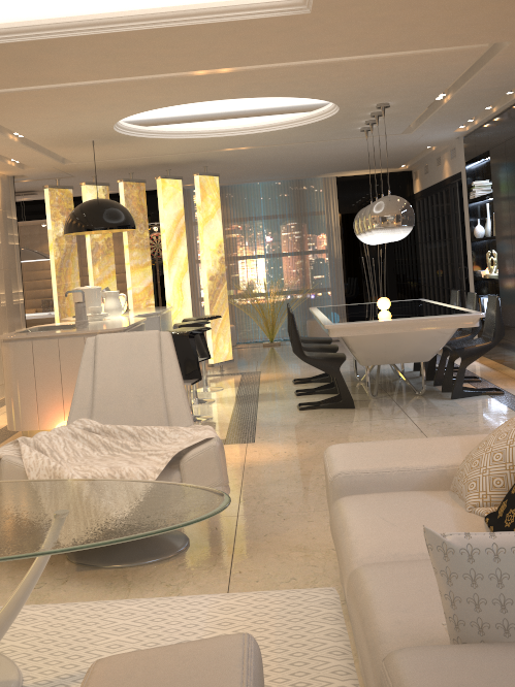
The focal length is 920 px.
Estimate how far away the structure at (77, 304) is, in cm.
779.2
